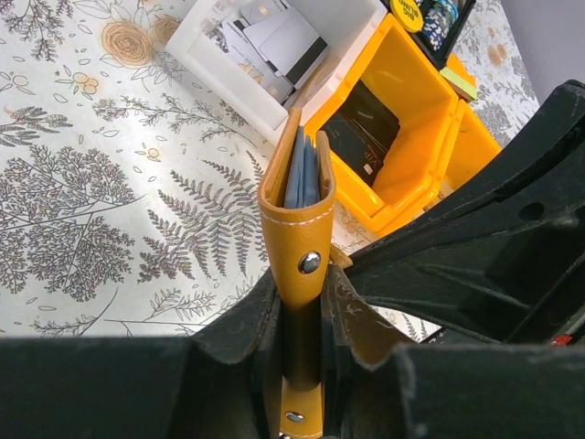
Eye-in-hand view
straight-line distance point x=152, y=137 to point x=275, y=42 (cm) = 16.5
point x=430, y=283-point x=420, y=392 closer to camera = point x=420, y=392
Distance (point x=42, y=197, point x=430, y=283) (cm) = 24.7
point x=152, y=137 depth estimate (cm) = 31.2
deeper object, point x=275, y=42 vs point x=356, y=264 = point x=275, y=42
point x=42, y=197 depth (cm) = 26.3
